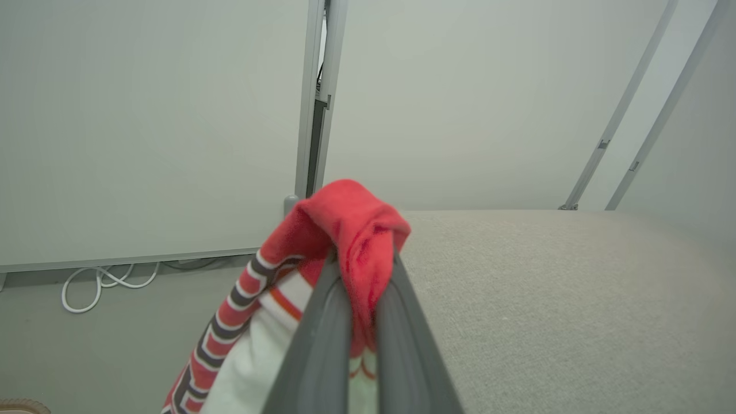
1. What is the distance between the camera and the point at (214, 386), in inches?
4.0 inches
2. What's the camera's distance to the point at (404, 118), in inches?
29.2 inches
3. Check which of the point at (432, 202) and the point at (81, 194) is farther from the camera.
the point at (432, 202)
4. Give me the range from the camera to the point at (149, 207). Report lengths in inches.
24.6 inches
5. Of the two, the point at (85, 120) and the point at (73, 311), which one is farther back?
the point at (73, 311)
6. How far is the point at (85, 120) away from the point at (73, 311), in inches?
16.7 inches
